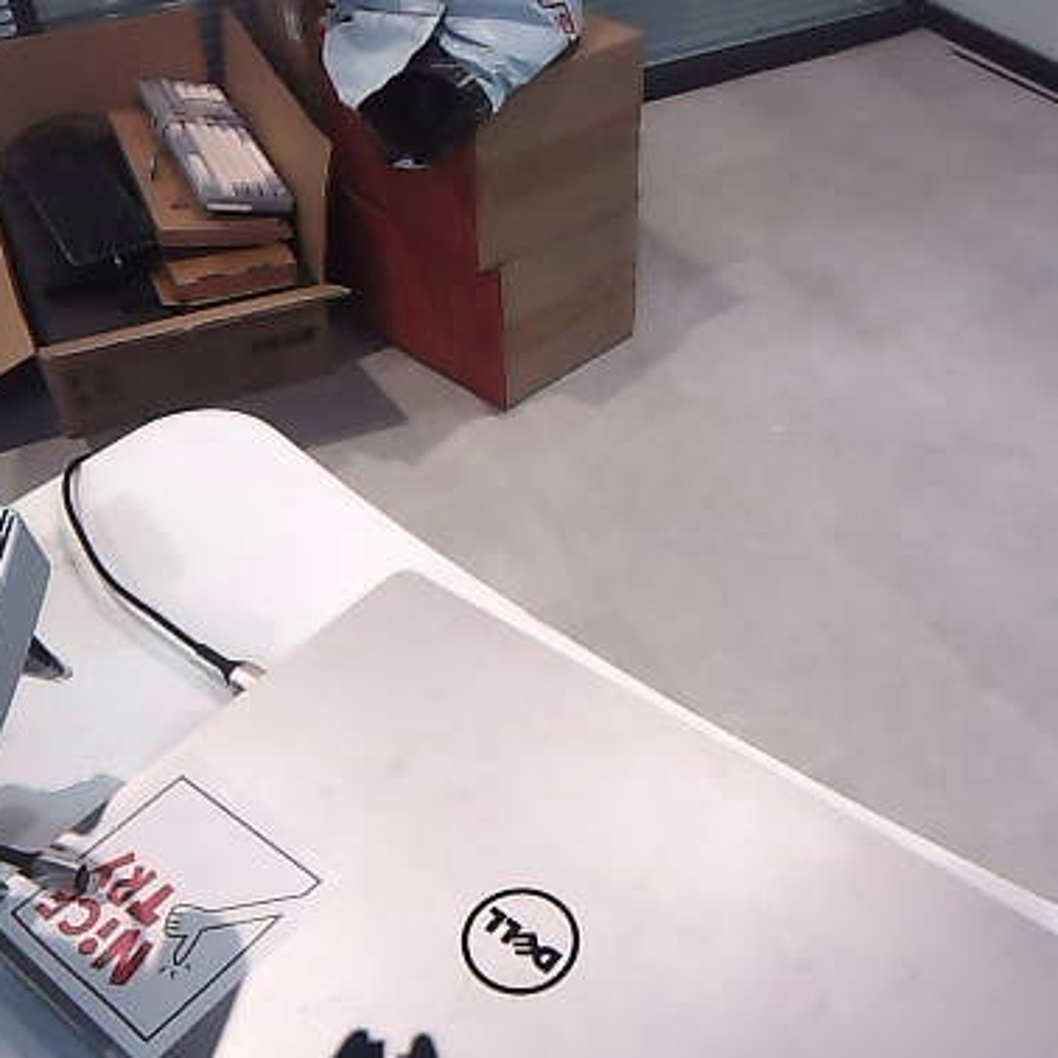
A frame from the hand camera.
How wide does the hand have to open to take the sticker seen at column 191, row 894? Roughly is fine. 8 cm.
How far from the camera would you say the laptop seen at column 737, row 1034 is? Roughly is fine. 41 cm.
